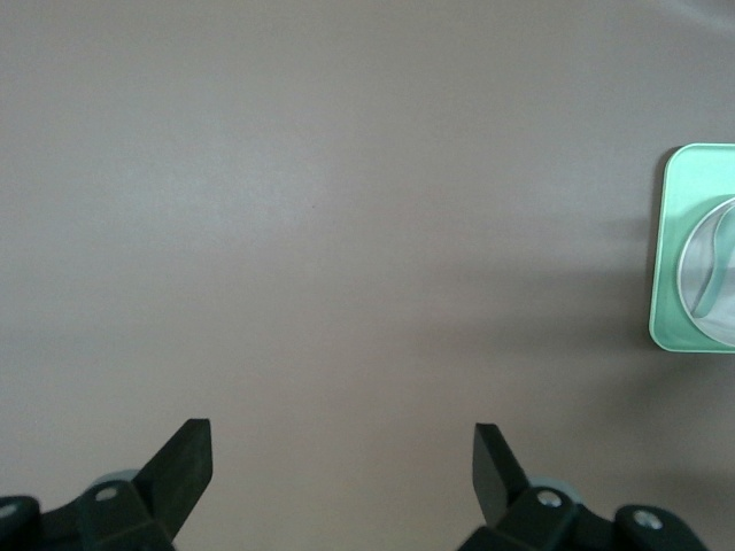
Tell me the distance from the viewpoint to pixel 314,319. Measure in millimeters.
588 millimeters
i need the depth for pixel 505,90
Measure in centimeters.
55.3 centimeters
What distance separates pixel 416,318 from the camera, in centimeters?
58.6 centimeters
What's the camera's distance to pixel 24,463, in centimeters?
61.3 centimeters
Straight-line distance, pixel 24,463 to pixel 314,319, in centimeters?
45.4 centimeters
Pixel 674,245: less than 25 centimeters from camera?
nope
